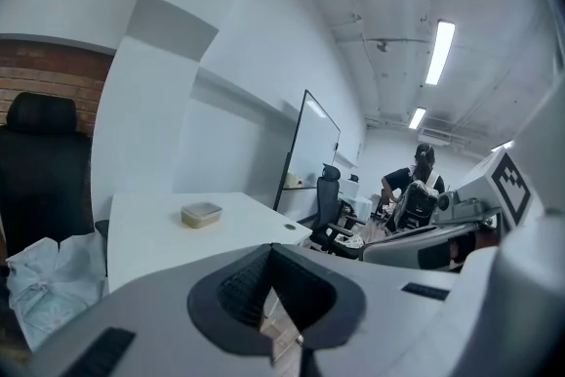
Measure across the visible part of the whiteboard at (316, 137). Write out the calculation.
Physical span ≈ 85.8 cm
Endpoints: (305, 187), (323, 109)
Span in pixels = √((323 - 305)² + (187 - 109)²) = 80 px
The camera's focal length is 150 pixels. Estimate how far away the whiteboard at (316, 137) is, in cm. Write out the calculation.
Depth = focal length · physical span / span in pixels = 150 · 85.8 / 80 = 160.9 cm
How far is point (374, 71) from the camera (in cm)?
207.2
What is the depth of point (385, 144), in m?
4.127
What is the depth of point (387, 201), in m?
3.641
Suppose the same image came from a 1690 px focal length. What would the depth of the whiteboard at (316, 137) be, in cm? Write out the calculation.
Depth = focal length · physical span / span in pixels = 1690 · 85.8 / 80 = 1812.5 cm
